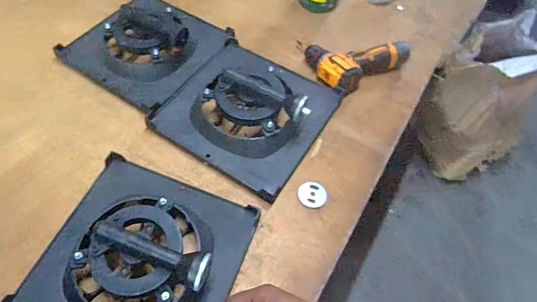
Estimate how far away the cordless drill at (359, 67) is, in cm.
83.0
